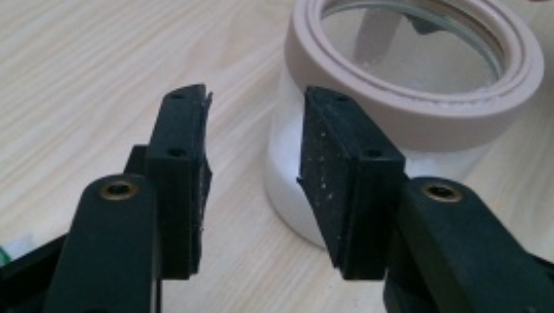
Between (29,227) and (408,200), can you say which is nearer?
(408,200)

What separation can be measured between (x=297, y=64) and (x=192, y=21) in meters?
0.16

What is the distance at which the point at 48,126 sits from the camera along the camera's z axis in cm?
22.0

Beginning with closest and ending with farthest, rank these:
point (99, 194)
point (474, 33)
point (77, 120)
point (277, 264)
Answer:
point (99, 194)
point (474, 33)
point (277, 264)
point (77, 120)

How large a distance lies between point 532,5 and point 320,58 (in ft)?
0.91

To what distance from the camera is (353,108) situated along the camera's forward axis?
0.328ft

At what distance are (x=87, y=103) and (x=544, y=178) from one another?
0.785 feet

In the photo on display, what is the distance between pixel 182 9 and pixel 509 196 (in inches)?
8.70

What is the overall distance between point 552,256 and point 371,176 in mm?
174

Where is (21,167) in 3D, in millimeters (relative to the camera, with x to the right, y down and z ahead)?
(-123, 6, 203)

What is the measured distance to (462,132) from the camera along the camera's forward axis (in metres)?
0.14

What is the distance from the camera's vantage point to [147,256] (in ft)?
0.19

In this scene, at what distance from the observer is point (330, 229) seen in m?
0.09

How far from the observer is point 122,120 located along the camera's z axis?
0.23 metres

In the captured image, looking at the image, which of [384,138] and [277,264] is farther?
[277,264]

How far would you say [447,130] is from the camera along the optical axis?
0.13 m

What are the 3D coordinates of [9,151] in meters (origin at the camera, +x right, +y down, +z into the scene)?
(-0.133, -0.002, 0.208)

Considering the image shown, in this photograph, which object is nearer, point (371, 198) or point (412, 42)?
point (371, 198)

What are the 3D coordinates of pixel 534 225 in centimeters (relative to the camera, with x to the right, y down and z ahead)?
(11.7, 3.1, 22.3)

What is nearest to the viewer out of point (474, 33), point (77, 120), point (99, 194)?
point (99, 194)

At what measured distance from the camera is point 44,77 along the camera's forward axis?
0.786 ft

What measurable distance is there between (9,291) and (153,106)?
0.605 feet

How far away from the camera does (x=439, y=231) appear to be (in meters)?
0.07
